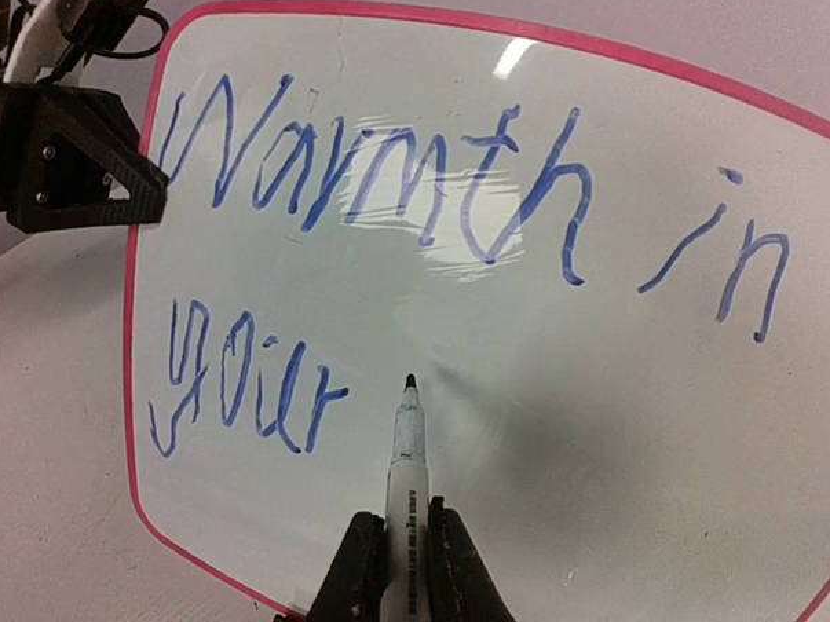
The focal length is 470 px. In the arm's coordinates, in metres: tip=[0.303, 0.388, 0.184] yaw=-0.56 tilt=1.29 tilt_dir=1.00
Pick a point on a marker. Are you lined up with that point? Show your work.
Marker: pixel (405, 600)
Spot straight below the gripper: (412, 530)
Error right in the image: about -0.003 m
Error up in the image: about -0.018 m
Image right, in the arm's axes = (cos(yaw), sin(yaw)) = (cos(-0.56), sin(-0.56)) = (0.847, -0.531)
Image up, in the arm's axes = (-sin(yaw), cos(yaw)) = (0.531, 0.847)
Move = error right * image right + error up * image up = -0.003 * (0.847, -0.531) + (-0.018) * (0.531, 0.847) = (-0.012, -0.014) m
New position = tip + move = (0.303, 0.388) + (-0.012, -0.014) = (0.291, 0.374) m
Distance to move = sqrt((-0.012)^2 + (-0.014)^2) = 0.018 m
Lined up (within 0.02 m)? 0.018 < 0.02, so yes
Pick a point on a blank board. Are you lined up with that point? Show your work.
Blank board: pixel (588, 233)
Spot straight below the gripper: (412, 530)
Error right in the image: about 0.052 m
Error up in the image: about 0.076 m
Image right, in the arm's axes = (cos(yaw), sin(yaw)) = (cos(-0.56), sin(-0.56)) = (0.847, -0.531)
Image up, in the arm's axes = (-sin(yaw), cos(yaw)) = (0.531, 0.847)
Move = error right * image right + error up * image up = 0.052 * (0.847, -0.531) + 0.076 * (0.531, 0.847) = (0.084, 0.037) m
New position = tip + move = (0.303, 0.388) + (0.084, 0.037) = (0.387, 0.425) m
Distance to move = sqrt(0.084^2 + 0.037^2) = 0.092 m
Lined up (within 0.02 m)? 0.092 >= 0.02, so no
